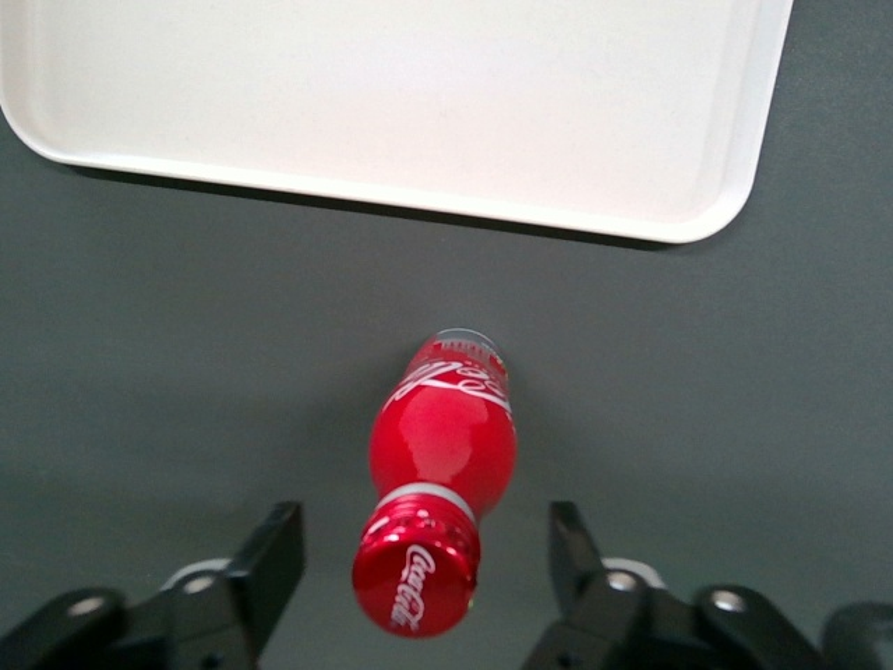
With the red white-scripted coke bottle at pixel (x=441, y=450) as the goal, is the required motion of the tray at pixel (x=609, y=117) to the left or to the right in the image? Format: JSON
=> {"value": "left"}
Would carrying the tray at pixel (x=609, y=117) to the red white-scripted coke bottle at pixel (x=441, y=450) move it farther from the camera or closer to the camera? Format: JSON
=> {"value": "closer"}
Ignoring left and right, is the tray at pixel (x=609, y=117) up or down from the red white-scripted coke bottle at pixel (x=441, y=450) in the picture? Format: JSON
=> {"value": "up"}
